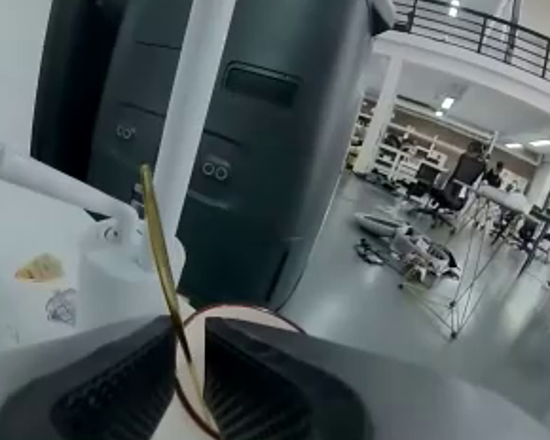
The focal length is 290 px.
### Estimate how far from the lens the point at (128, 50) is. (in meters) No need to be exact. Digits only.
0.48

### Does the point at (340, 260) lie farther from the camera than the point at (137, 59)? Yes or no?
Yes.

### Depth of the point at (283, 228) from the viewer? (in meters) No need to be exact. Digits only.
0.53

### How far off is the point at (327, 249) from whoever took this picture? (in meters) No need to be exact. Digits only.
1.81

### Compute the depth of the point at (213, 137) in camera coordinates. (in meters) No need to be exact. Digits only.
0.47

### what is distance of the point at (21, 211) to the camera
(in meters) No need to be exact. Digits only.
0.24

